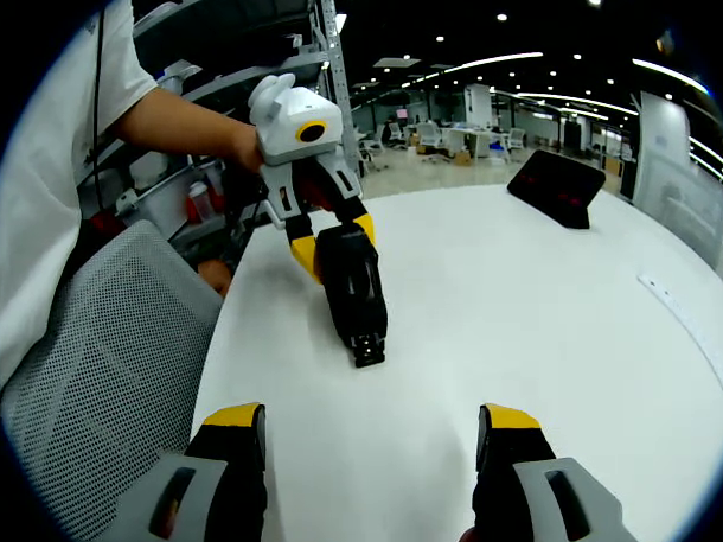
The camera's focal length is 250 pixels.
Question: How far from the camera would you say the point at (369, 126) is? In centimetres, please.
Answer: 514.8 cm

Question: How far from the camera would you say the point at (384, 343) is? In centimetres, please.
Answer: 20.7 cm

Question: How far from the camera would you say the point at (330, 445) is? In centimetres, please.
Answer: 13.8 cm

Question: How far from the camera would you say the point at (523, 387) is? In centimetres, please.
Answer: 14.5 cm

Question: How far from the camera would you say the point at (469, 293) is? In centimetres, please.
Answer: 24.1 cm

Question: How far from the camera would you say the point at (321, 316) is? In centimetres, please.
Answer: 24.7 cm

